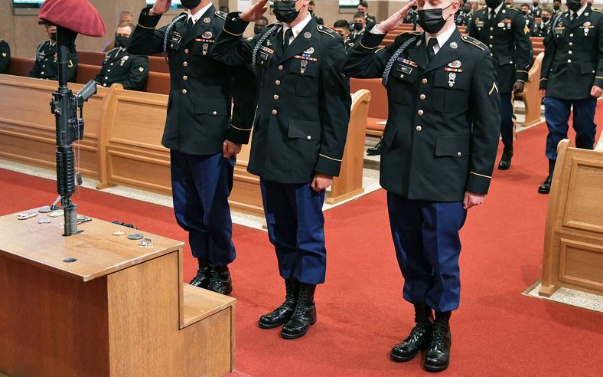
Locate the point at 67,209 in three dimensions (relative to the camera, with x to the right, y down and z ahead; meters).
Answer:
(-0.79, 0.07, 2.59)

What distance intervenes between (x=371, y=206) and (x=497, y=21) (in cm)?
210

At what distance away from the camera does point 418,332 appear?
10.3 feet

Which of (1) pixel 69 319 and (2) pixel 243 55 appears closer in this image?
(1) pixel 69 319

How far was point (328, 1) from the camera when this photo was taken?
60.8 ft

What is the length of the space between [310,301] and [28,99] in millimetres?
4230

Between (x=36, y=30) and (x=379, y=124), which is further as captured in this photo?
(x=36, y=30)

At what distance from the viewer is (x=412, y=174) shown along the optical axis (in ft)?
9.53

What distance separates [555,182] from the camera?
12.7 feet

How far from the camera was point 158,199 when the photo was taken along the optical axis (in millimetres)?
5722

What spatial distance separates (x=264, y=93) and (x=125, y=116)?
3.00 metres

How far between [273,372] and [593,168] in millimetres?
1923

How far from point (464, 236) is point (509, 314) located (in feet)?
3.97

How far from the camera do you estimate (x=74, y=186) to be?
2.62 meters

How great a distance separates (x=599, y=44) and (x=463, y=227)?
1832 mm

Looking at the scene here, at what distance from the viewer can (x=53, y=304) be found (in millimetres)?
2483

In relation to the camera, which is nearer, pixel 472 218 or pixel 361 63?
pixel 361 63

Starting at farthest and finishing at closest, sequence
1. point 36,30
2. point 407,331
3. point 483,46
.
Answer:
point 36,30, point 407,331, point 483,46

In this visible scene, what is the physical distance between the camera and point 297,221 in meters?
3.27

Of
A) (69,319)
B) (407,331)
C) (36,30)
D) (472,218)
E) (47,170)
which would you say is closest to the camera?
(69,319)

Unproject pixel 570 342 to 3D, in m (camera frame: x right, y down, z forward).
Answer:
(1.17, 0.67, 3.36)

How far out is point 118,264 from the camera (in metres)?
2.32

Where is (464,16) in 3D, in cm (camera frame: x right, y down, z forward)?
(392, -414, 1862)
